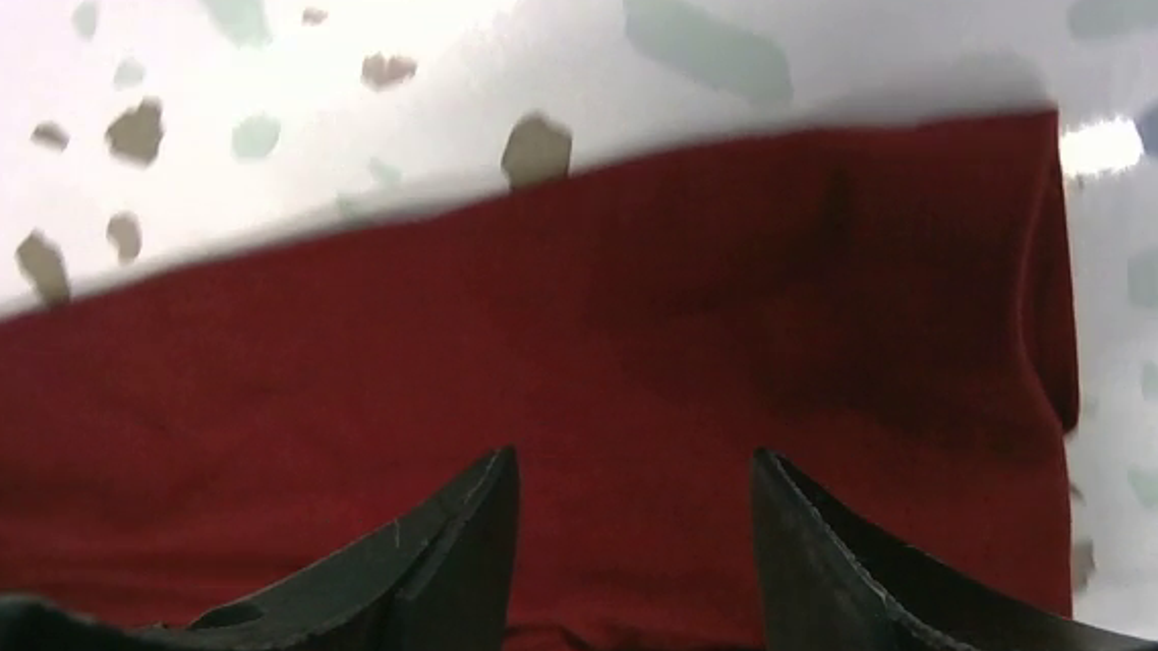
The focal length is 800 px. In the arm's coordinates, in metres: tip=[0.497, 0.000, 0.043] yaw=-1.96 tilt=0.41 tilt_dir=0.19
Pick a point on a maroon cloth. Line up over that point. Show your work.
Maroon cloth: at (583, 361)
Where the gripper would land: (667, 380)
Offset right in the image: about -0.018 m
Offset up in the image: about 0.002 m
Image right, in the arm's axes = (cos(yaw), sin(yaw)) = (cos(-1.96), sin(-1.96)) = (-0.379, -0.925)
Image up, in the arm's axes = (-sin(yaw), cos(yaw)) = (0.925, -0.379)
Move = offset right * image right + offset up * image up = -0.018 * (-0.379, -0.925) + 0.002 * (0.925, -0.379) = (0.009, 0.016) m
Target = tip + move = (0.497, 0.000) + (0.009, 0.016) = (0.506, 0.016) m
Distance to move = sqrt(0.009^2 + 0.016^2) = 0.018 m
Already lined up (within 0.02 m)? 0.018 < 0.02, so yes
